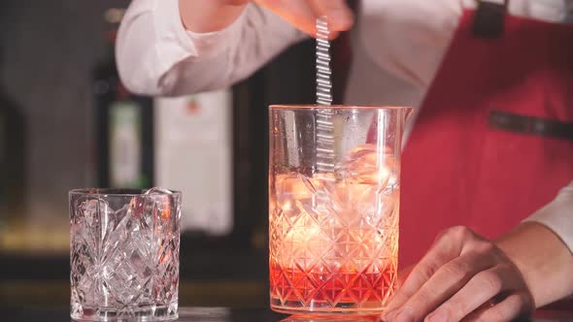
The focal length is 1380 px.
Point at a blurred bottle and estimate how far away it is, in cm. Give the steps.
Location: (120, 122)
Opposite edges: (107, 12), (128, 186)
Apparent size = √((128 - 107)² + (186 - 12)²) = 175 px
True size ≈ 22.0 cm
Distance = focal length × true size / apparent size = 1380 × 22.0 / 175 = 173.5 cm
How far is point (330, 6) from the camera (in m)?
0.893
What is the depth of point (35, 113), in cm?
183.2
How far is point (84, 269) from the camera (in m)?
0.865
